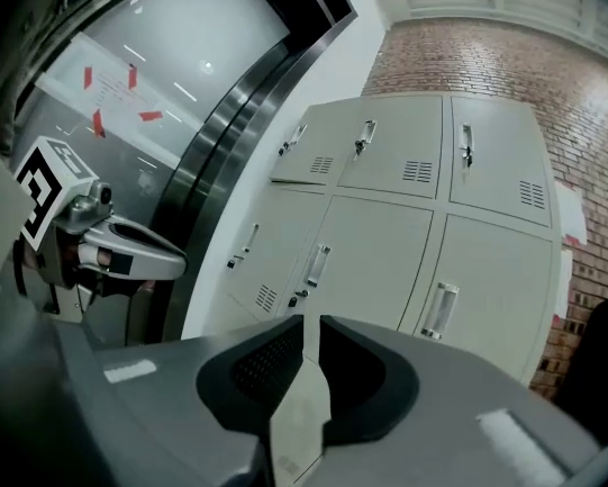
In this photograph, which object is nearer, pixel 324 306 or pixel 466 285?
pixel 466 285

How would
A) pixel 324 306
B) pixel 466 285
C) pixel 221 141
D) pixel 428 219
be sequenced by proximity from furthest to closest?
pixel 221 141
pixel 324 306
pixel 428 219
pixel 466 285

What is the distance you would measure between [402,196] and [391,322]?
28.4 cm

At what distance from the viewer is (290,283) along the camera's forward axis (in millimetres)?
461

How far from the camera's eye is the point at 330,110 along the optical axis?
584mm

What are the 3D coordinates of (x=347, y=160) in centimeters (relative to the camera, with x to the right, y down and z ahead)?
(13.2, -25.4, 47.2)

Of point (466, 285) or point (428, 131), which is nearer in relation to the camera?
point (466, 285)

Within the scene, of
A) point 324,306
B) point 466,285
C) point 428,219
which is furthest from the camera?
point 324,306

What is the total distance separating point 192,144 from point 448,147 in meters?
0.760

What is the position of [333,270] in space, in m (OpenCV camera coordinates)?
(0.070, 0.066, 0.404)

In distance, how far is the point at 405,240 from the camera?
329 mm

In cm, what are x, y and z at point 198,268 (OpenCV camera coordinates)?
(-37.2, 8.9, 55.2)

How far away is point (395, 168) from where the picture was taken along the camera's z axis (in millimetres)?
382

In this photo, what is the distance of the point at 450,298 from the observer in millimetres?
251

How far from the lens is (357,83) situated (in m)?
0.990

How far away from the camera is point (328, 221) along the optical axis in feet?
1.479

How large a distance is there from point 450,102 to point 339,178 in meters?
0.447

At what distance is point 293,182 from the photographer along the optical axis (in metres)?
0.571

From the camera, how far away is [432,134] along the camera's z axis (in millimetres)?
339

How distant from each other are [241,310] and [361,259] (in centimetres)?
42.1

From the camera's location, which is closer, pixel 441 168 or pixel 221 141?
pixel 441 168

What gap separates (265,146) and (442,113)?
63.7 centimetres

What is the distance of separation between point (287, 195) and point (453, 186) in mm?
486
